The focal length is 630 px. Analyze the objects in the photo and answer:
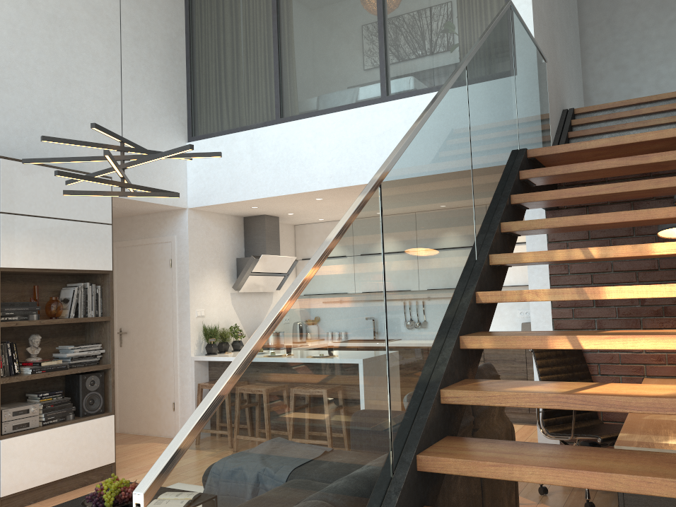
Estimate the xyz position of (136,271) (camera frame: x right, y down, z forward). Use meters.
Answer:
(-2.23, 0.20, 6.91)

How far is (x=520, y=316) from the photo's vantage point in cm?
724

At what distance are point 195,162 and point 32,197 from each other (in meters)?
2.16

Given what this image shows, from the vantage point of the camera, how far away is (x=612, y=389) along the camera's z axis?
6.94ft

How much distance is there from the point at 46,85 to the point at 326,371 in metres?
4.60

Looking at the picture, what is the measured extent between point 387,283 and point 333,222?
20.1 feet

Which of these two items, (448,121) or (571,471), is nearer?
(571,471)

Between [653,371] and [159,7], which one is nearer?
[653,371]

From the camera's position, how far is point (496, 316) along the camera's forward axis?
738 cm

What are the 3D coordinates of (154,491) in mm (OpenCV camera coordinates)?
(-321, 417, 1092)

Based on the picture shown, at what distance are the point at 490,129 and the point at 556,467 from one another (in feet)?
6.49

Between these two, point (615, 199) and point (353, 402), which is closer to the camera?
point (353, 402)

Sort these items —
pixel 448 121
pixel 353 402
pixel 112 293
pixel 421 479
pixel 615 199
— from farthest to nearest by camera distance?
pixel 112 293
pixel 615 199
pixel 448 121
pixel 421 479
pixel 353 402

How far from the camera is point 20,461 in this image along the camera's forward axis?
4386 mm

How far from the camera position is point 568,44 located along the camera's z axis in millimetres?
6685

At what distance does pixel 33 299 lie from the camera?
481 centimetres

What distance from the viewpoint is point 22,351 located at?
4.82 meters

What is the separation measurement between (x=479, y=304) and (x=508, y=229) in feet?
1.90

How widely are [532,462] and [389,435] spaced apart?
0.43 metres

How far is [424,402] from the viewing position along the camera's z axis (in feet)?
7.25

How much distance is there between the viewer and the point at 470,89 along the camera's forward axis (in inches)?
120

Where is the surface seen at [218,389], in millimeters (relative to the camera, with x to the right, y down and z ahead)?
(-243, 275, 1268)

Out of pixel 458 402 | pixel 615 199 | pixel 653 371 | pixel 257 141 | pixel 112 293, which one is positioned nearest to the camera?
pixel 458 402
